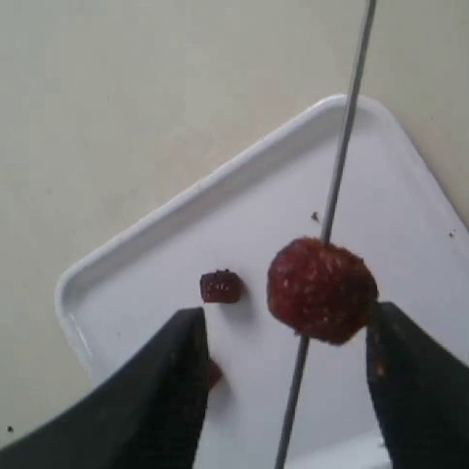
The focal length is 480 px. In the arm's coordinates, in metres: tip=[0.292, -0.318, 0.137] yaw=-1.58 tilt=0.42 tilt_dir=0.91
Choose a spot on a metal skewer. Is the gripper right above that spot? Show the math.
Metal skewer: pixel (359, 67)
Where the gripper would land: (291, 332)
Offset right in the image ≈ -0.010 m (measured parallel to the ground, though from here the point appears right of the landing spot)
Offset up in the image ≈ 0.094 m
Image right, in the arm's axes = (cos(yaw), sin(yaw)) = (cos(-1.58), sin(-1.58)) = (-0.009, -1.000)
Image up, in the arm's axes = (-sin(yaw), cos(yaw)) = (1.000, -0.009)
Move = offset right * image right + offset up * image up = -0.010 * (-0.009, -1.000) + 0.094 * (1.000, -0.009) = (0.094, 0.009) m
New position = tip + move = (0.292, -0.318) + (0.094, 0.009) = (0.386, -0.309) m
Distance to move = sqrt(0.094^2 + 0.009^2) = 0.094 m
Lined up (within 0.02 m)? 0.094 >= 0.02, so no
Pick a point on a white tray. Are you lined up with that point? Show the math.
White tray: pixel (233, 220)
Where the gripper would land: (291, 332)
Offset right in the image ≈ -0.085 m
Offset up in the image ≈ 0.009 m
Image right, in the arm's axes = (cos(yaw), sin(yaw)) = (cos(-1.58), sin(-1.58)) = (-0.009, -1.000)
Image up, in the arm's axes = (-sin(yaw), cos(yaw)) = (1.000, -0.009)
Move = offset right * image right + offset up * image up = -0.085 * (-0.009, -1.000) + 0.009 * (1.000, -0.009) = (0.010, 0.085) m
New position = tip + move = (0.292, -0.318) + (0.010, 0.085) = (0.302, -0.233) m
Distance to move = sqrt(0.010^2 + 0.085^2) = 0.086 m
Lined up (within 0.02 m)? 0.086 >= 0.02, so no
